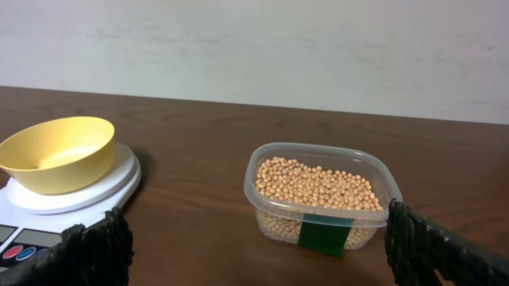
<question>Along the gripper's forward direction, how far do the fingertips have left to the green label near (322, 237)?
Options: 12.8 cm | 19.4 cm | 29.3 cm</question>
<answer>12.8 cm</answer>
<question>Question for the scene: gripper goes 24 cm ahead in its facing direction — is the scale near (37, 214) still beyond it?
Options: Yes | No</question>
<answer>No</answer>
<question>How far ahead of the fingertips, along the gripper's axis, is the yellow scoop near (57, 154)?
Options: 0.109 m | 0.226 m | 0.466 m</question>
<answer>0.226 m</answer>
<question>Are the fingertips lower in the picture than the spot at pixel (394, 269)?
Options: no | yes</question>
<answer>no</answer>
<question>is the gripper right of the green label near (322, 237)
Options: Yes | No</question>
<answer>No</answer>
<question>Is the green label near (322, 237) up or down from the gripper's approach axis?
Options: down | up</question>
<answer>down</answer>
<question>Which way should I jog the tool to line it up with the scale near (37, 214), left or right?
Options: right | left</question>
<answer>left</answer>
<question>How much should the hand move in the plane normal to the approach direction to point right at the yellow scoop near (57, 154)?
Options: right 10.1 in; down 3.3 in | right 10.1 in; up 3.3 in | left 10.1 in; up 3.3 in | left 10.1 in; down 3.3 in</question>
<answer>left 10.1 in; down 3.3 in</answer>
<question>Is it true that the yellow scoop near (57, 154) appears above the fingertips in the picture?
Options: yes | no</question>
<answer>yes</answer>
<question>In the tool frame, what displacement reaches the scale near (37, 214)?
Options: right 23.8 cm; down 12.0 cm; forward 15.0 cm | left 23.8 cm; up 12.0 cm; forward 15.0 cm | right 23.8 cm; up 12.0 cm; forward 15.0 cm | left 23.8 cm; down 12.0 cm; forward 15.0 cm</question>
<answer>left 23.8 cm; down 12.0 cm; forward 15.0 cm</answer>
